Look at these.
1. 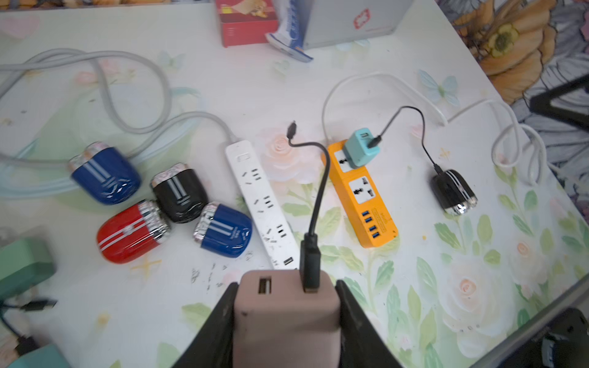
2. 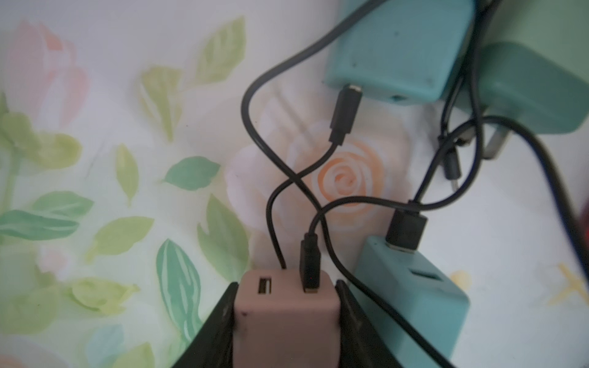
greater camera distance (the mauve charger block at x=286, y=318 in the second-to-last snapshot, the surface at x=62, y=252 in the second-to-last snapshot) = the surface at x=62, y=252 in the second-to-last snapshot
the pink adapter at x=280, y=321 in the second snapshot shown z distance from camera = 73 millimetres
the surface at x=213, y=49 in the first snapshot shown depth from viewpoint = 385 millimetres
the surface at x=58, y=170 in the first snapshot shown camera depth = 274 millimetres
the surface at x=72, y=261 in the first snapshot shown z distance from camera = 246 millimetres
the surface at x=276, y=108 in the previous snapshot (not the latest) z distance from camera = 370 millimetres
